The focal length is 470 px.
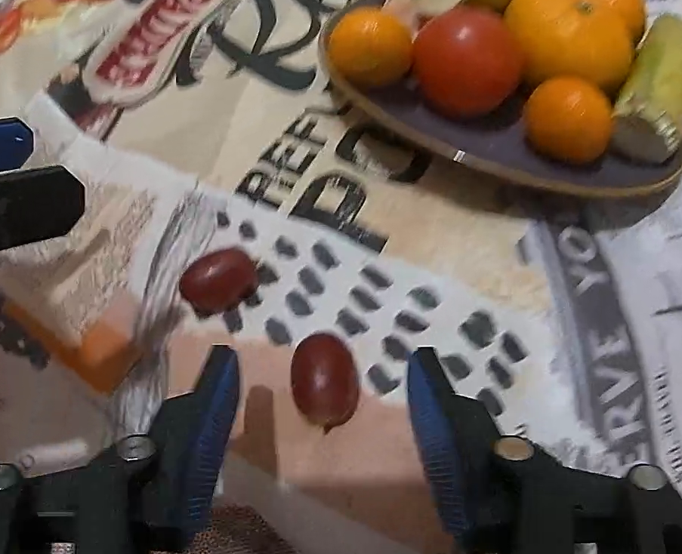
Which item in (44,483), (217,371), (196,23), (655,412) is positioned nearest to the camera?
(44,483)

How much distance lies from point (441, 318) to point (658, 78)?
0.142m

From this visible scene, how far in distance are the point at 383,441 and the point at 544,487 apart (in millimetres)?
69

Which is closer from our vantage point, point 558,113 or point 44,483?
point 44,483

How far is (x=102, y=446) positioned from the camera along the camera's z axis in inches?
5.24

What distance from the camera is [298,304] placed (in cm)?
16.0

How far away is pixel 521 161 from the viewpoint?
0.559 feet

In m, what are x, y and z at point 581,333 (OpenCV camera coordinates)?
(0.083, 0.020, 0.145)

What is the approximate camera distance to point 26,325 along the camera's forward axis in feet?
0.529

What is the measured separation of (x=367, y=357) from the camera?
0.148 metres

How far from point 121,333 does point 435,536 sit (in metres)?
0.127

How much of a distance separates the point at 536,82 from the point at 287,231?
0.421 feet

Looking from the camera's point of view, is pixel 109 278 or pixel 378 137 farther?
pixel 378 137

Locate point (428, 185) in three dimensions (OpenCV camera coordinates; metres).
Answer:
(0.035, -0.036, 0.181)

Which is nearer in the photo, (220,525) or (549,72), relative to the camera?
(220,525)

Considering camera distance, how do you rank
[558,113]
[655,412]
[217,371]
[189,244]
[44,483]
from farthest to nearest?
[189,244] > [558,113] > [655,412] > [217,371] > [44,483]

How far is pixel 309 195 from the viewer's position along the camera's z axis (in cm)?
18.5

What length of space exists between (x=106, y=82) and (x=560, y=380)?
0.927 ft

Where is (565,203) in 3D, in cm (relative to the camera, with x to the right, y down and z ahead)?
(9.0, -2.8, 17.0)

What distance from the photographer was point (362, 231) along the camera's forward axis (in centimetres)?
17.4

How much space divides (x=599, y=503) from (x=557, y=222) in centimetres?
12.2

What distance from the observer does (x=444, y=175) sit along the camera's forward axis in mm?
183

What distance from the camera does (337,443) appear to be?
13.3 cm
